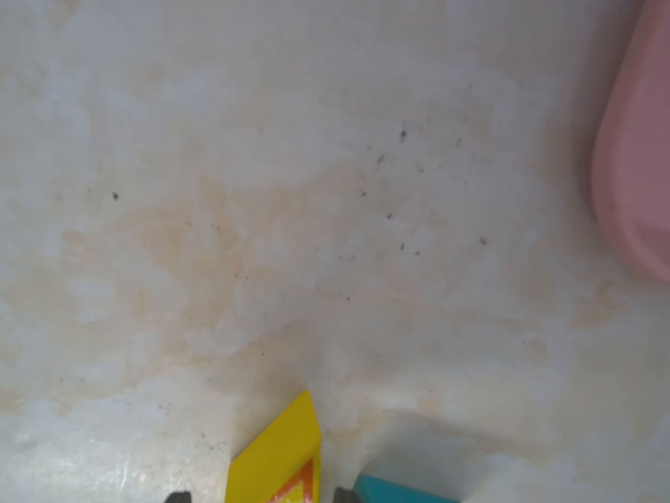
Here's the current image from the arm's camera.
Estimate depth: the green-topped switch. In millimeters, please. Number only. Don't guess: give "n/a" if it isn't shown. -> n/a
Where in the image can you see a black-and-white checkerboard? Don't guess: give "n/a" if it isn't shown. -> n/a
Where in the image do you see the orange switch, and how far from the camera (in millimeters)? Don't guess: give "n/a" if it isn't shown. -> n/a
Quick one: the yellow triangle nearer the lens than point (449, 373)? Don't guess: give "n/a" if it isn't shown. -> yes
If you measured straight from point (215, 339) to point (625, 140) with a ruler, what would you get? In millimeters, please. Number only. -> 126
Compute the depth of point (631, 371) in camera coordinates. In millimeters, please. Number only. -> 134
